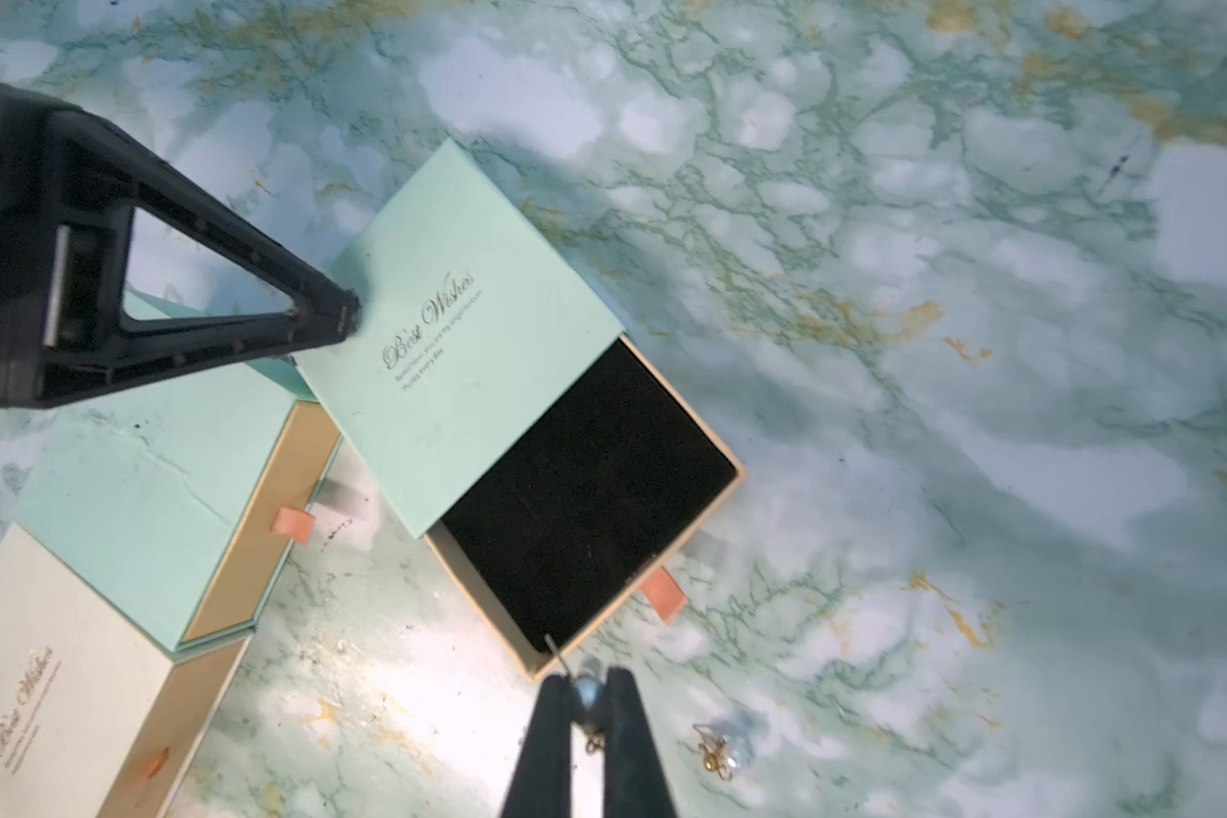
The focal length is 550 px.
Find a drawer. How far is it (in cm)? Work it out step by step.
Location: (589, 492)
Edge pixels: (480, 609), (683, 407)
Apparent size = sqrt((683 - 480)^2 + (609 - 407)^2) = 286 px
Real size ≈ 8.6 cm
Depth = focal length * real size / apparent size = 550 * 8.6 / 286 = 16.5 cm
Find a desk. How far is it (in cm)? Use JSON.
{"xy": [1020, 339], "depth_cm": 17.4}
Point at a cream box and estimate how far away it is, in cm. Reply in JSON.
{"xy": [37, 677], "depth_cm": 19.5}
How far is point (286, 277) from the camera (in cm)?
16.6
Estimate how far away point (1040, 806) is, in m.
0.158
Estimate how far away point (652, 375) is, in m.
0.168
